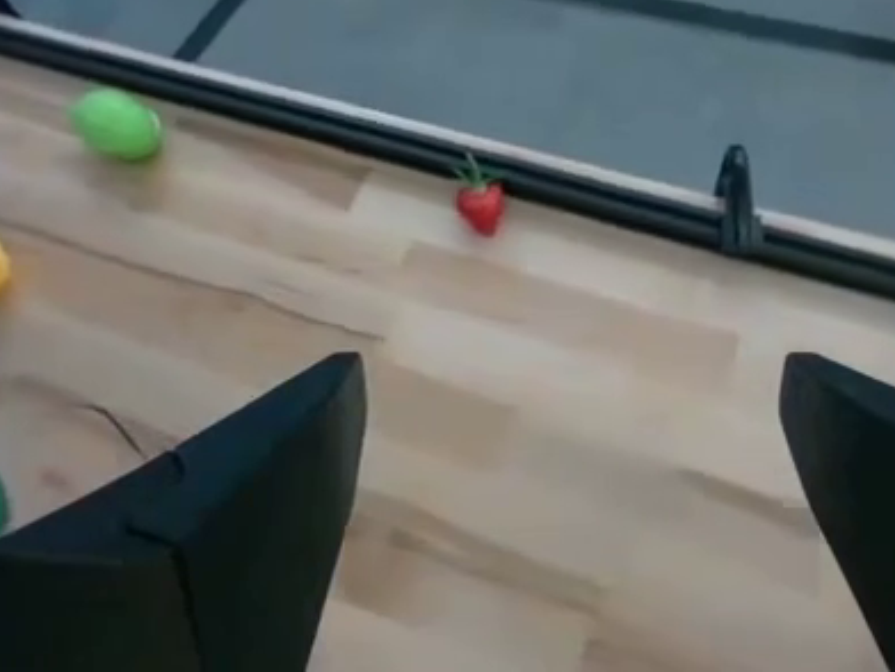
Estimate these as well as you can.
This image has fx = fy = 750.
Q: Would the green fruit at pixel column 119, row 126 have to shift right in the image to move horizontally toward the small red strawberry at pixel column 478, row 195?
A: Yes.
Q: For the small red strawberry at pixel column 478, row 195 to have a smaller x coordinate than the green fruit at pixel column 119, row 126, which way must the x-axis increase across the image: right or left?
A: Left.
